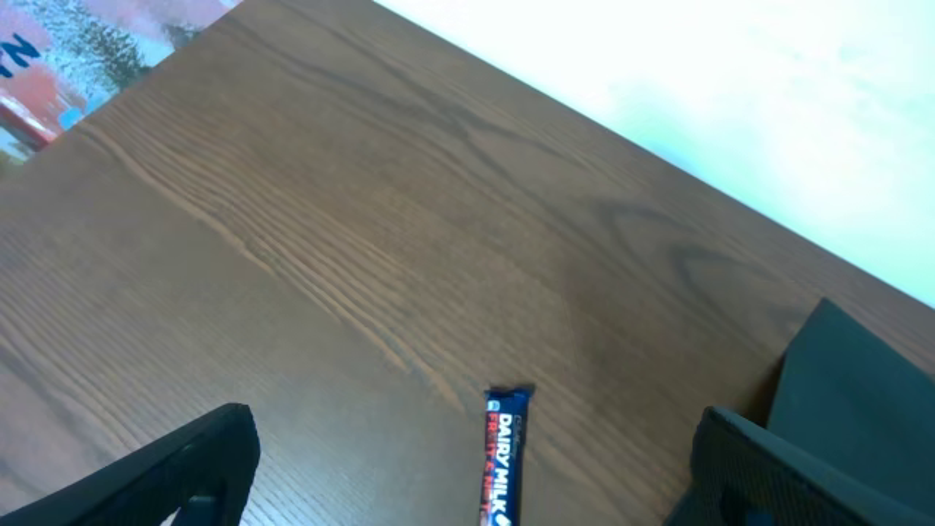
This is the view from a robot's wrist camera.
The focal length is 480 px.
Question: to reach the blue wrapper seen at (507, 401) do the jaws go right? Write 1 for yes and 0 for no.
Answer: 1

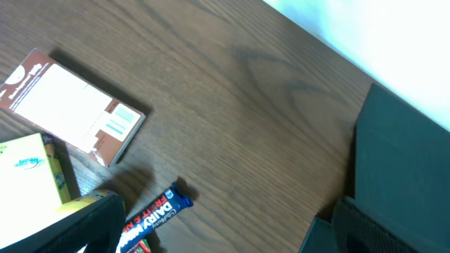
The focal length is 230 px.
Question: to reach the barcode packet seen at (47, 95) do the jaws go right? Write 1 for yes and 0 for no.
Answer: 0

